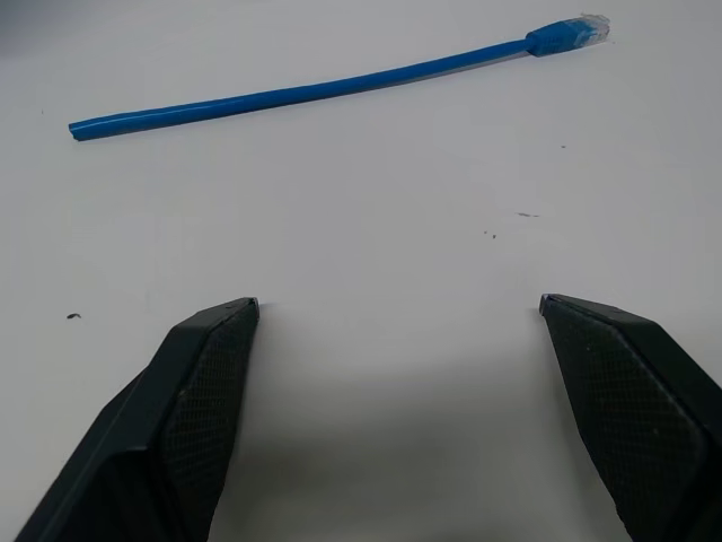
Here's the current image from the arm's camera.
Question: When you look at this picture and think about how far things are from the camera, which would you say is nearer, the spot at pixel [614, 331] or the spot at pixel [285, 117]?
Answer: spot at pixel [614, 331]

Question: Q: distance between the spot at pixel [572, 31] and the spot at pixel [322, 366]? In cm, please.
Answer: 14.6

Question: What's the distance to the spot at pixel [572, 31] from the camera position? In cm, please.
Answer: 15.5

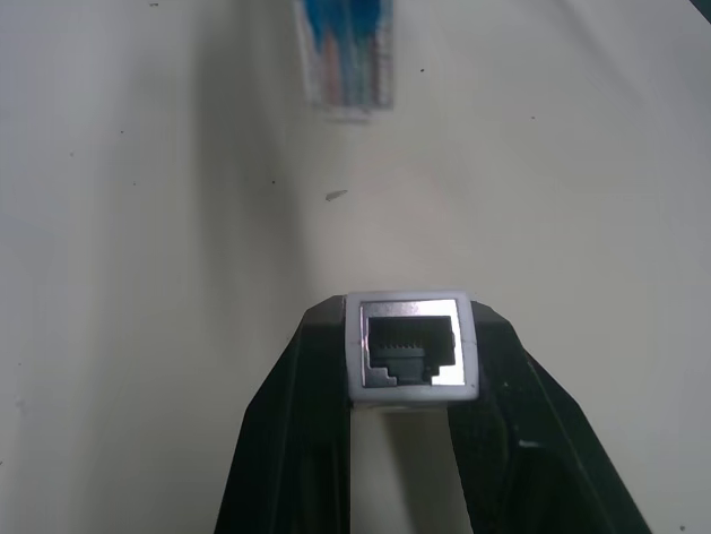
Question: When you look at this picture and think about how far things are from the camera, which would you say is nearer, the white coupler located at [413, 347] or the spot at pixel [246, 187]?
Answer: white coupler located at [413, 347]

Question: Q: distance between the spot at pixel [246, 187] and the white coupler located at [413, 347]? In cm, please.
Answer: 7.6

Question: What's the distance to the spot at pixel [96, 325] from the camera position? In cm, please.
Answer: 10.8

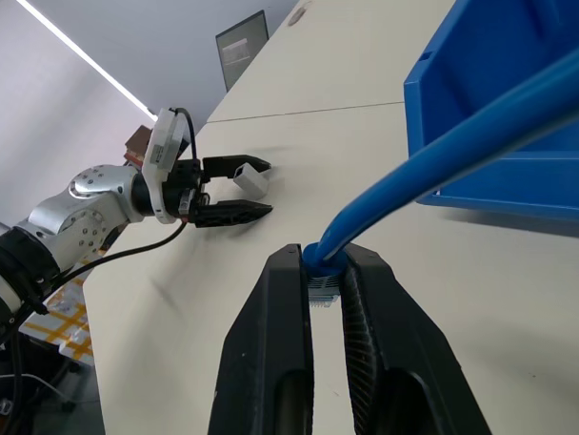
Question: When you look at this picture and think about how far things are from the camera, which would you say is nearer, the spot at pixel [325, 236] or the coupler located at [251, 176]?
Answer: spot at pixel [325, 236]

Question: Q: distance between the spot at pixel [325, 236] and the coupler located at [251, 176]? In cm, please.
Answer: 31.0

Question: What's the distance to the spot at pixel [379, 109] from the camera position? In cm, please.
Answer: 35.6

